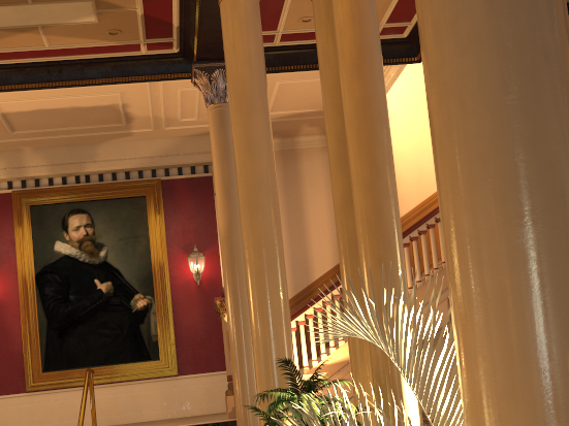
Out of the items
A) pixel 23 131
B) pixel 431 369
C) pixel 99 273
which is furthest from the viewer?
pixel 99 273

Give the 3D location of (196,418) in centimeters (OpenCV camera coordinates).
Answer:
(-130, 319, 1369)

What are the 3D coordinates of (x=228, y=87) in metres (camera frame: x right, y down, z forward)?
(-0.49, -1.09, 7.97)

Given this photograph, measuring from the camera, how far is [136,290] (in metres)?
15.4

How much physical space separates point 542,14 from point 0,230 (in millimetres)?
14391

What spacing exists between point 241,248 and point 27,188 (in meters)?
6.20

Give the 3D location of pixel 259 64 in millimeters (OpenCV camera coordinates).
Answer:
(-222, -1276, 7942)

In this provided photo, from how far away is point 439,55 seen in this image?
2131 mm

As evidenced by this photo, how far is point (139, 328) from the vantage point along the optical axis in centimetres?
1530

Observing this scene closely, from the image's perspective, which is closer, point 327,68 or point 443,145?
point 443,145

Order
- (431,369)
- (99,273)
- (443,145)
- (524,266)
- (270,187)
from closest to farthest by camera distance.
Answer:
(524,266)
(443,145)
(431,369)
(270,187)
(99,273)

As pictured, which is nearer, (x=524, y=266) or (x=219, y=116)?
(x=524, y=266)

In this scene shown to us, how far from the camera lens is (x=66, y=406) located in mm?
14896

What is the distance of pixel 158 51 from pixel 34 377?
21.1ft

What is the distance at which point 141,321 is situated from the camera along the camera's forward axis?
603 inches

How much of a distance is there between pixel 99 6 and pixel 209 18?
1215 millimetres

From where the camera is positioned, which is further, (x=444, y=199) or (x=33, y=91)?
(x=33, y=91)

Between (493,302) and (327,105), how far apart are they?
20.1 ft

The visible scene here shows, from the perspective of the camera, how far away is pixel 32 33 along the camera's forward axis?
34.4 ft

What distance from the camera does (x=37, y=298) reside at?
15.2 metres

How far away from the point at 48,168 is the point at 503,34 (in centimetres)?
1400

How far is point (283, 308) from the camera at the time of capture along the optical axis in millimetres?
7538

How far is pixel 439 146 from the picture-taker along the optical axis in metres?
2.14
